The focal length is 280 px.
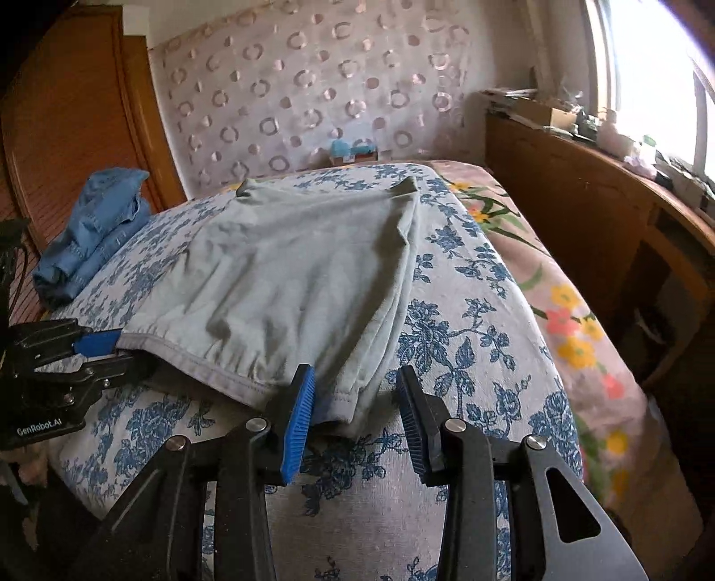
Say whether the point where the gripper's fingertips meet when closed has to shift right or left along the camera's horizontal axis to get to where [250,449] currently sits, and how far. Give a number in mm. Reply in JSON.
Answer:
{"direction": "left", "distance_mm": 31}

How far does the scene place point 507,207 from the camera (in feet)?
2.77

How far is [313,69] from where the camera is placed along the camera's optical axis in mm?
1312

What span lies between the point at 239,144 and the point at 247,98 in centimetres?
35.8

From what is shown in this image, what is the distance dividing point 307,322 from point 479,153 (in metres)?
2.13

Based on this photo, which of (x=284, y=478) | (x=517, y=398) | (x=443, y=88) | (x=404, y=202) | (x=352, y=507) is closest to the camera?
(x=284, y=478)

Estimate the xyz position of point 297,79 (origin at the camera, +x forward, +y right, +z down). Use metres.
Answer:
(1.354, -0.383, -1.512)

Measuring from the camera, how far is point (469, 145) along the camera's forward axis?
165.5 centimetres

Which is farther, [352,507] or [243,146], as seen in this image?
[243,146]

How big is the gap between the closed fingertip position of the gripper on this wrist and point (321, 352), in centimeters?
4.6

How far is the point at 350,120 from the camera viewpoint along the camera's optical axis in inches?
62.80

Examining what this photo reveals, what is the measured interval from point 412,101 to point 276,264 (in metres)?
1.89

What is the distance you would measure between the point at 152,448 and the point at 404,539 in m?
0.16

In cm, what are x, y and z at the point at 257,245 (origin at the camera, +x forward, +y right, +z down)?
(25.0, -9.3, -6.0)

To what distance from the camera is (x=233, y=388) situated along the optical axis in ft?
0.46

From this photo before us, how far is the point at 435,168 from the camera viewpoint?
116.3 cm

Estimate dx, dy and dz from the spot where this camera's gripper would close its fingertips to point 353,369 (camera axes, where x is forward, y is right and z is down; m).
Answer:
(0.021, -0.002, -0.003)

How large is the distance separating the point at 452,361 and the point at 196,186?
93.90 inches

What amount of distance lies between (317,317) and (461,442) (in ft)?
0.44

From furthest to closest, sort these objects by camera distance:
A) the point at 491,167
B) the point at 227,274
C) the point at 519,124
the point at 491,167 → the point at 519,124 → the point at 227,274

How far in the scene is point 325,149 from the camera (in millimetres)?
1728

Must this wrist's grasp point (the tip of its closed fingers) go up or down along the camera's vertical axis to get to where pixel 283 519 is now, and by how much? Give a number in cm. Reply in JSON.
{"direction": "down", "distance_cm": 7.9}

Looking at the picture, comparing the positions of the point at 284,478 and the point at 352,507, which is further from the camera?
the point at 352,507

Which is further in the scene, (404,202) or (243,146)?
(243,146)

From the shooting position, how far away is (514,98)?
1145mm

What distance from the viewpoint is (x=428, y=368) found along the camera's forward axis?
182mm

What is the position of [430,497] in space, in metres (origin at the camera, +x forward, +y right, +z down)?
(0.118, 0.039, 0.099)
